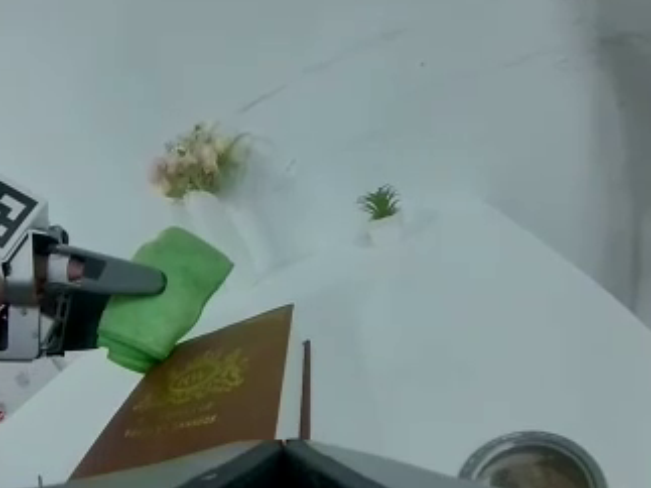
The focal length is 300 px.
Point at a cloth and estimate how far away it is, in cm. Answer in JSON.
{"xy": [140, 331], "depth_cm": 26.1}
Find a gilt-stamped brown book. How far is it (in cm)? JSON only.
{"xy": [216, 392], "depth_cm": 19.3}
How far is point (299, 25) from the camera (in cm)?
42.3
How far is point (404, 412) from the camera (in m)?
0.177
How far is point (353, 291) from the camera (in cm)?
37.2
